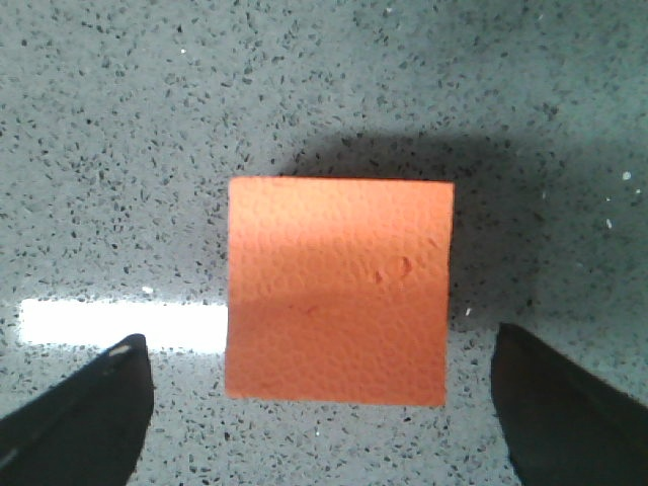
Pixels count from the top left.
Depth-wise, along the approach, the cube lies in front of the fingers by 2cm.
You point straight at the cube after moving 0cm right and 1cm up.
